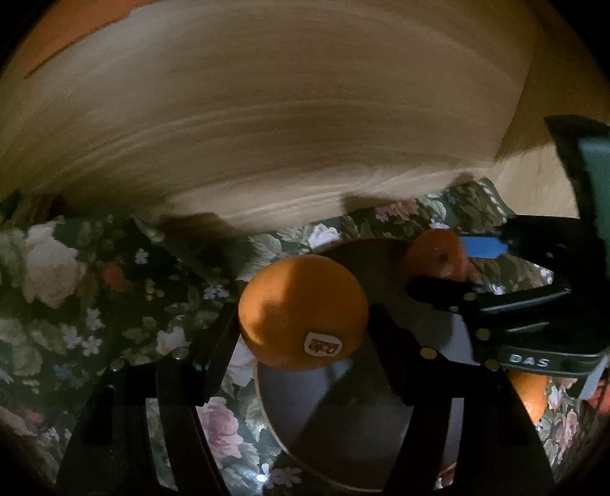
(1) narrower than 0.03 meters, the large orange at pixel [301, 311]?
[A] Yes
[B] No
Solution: B
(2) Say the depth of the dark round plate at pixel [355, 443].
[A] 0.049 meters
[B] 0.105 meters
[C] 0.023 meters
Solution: B
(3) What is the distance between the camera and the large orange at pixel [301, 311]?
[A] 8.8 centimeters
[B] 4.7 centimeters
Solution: A
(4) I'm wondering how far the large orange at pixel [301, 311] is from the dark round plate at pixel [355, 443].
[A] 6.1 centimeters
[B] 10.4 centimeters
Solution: B
